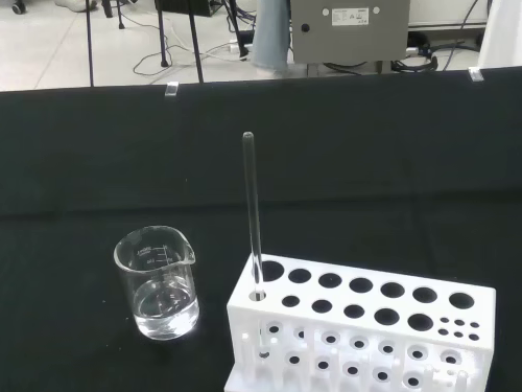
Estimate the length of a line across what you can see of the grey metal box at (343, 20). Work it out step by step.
True span ≈ 43.3 cm
Opposite edges: (292, 20), (407, 20)
Span in the image = 407 - 292 = 115 px
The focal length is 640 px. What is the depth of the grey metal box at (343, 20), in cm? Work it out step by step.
Depth = focal length × true span / span in the image = 640 × 43.3 / 115 = 241.0 cm
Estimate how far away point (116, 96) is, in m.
1.029
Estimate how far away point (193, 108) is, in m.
0.997
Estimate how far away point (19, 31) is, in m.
3.052
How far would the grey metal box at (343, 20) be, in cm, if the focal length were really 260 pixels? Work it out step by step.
Depth = focal length × true span / span in the image = 260 × 43.3 / 115 = 97.9 cm
